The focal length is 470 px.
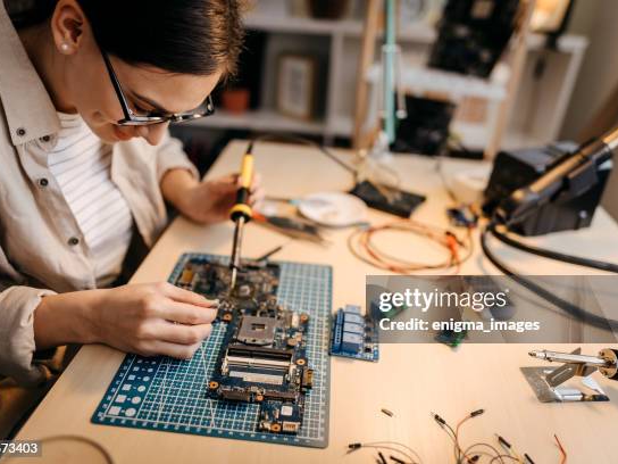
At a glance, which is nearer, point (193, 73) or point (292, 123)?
point (193, 73)

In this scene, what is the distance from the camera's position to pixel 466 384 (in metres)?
0.71

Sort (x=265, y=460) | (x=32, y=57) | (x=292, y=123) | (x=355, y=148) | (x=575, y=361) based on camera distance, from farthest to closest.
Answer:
(x=292, y=123)
(x=355, y=148)
(x=32, y=57)
(x=575, y=361)
(x=265, y=460)

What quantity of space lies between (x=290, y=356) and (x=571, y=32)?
221 cm

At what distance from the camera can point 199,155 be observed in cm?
234

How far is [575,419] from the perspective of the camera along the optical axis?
671 millimetres

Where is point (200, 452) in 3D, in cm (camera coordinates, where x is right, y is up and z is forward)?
(-13, -27, 58)

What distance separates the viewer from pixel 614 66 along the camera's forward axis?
1.92 m

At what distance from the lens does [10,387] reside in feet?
2.47

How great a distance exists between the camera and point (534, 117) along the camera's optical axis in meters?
2.27

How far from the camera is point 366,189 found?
1266mm

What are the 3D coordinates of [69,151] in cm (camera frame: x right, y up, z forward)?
(-47, 16, 92)

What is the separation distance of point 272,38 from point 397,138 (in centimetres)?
110

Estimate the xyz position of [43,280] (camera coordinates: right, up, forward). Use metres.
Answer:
(-0.50, -0.09, 0.88)

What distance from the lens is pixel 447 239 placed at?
108 cm

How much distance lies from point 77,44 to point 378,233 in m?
0.70

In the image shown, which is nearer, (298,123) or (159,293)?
(159,293)

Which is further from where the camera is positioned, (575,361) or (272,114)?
(272,114)

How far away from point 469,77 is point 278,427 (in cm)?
146

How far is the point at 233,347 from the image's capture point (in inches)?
28.1

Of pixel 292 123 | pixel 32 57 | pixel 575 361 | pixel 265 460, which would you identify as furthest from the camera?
pixel 292 123

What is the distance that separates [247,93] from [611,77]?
155 cm

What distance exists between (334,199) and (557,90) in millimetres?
1432
